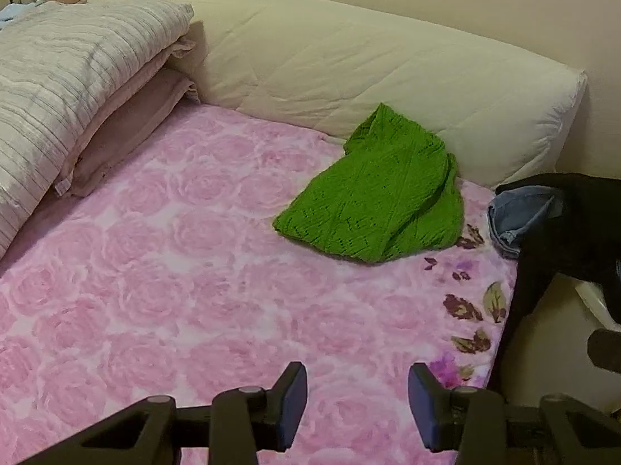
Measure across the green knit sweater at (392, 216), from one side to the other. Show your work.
True span ≈ 24.4 cm
Edge pixels: (333, 162), (430, 250)
Span in the image = √((430 - 333)² + (250 - 162)²) = 131 px
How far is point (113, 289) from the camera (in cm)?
58.7
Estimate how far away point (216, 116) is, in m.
0.93
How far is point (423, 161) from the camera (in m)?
0.75
